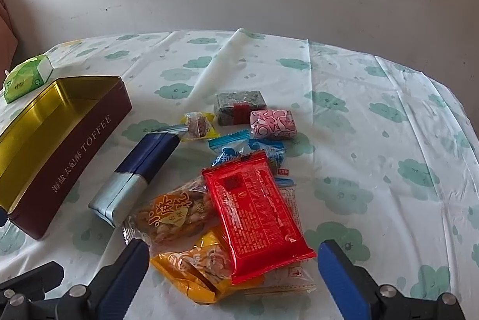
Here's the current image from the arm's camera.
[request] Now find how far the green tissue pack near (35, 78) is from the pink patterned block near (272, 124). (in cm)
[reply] 55.9 centimetres
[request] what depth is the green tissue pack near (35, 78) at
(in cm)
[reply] 39.7 centimetres
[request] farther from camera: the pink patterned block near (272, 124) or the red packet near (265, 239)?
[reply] the pink patterned block
